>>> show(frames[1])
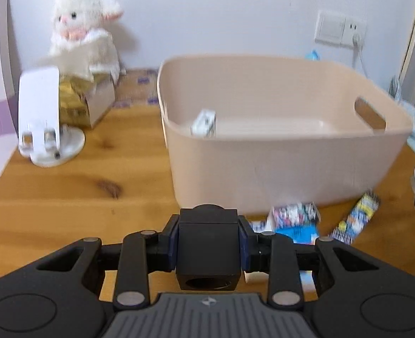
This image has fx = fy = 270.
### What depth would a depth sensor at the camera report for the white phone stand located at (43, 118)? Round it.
30 centimeters

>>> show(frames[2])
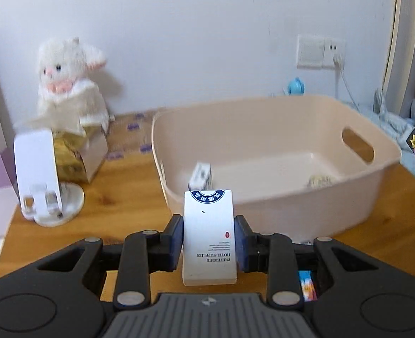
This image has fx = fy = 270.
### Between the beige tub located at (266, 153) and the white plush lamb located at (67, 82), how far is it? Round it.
39 centimeters

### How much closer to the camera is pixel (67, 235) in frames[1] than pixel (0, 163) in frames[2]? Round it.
23 centimeters

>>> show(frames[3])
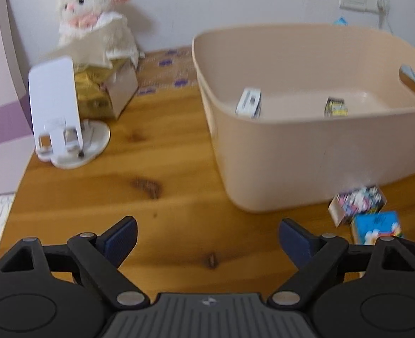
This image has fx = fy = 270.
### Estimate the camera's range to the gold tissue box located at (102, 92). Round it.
34 centimeters

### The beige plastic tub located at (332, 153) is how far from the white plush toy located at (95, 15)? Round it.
43 centimeters

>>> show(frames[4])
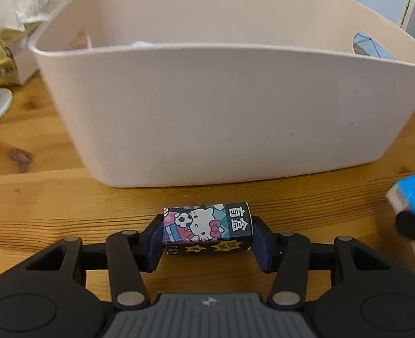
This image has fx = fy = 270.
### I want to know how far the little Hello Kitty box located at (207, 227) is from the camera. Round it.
14 centimeters

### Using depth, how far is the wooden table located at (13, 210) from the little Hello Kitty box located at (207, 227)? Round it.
16 centimeters

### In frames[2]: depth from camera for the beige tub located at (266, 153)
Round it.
44 centimeters

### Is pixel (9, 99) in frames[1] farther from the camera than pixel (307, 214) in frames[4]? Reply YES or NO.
YES

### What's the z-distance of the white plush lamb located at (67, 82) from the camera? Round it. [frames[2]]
44 centimeters

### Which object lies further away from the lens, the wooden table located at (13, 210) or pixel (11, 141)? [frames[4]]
pixel (11, 141)

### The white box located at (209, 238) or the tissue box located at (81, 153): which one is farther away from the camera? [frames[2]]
the tissue box

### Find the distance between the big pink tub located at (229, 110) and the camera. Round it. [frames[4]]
12 centimeters

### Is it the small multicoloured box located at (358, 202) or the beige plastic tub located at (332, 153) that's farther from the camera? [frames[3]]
the small multicoloured box

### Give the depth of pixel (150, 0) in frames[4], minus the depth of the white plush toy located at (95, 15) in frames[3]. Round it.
-14 centimeters

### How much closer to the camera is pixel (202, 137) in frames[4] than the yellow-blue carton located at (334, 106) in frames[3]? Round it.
18 centimeters

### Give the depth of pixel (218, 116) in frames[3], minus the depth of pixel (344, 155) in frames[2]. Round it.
-22 centimeters

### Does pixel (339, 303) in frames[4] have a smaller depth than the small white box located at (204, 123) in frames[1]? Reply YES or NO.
YES

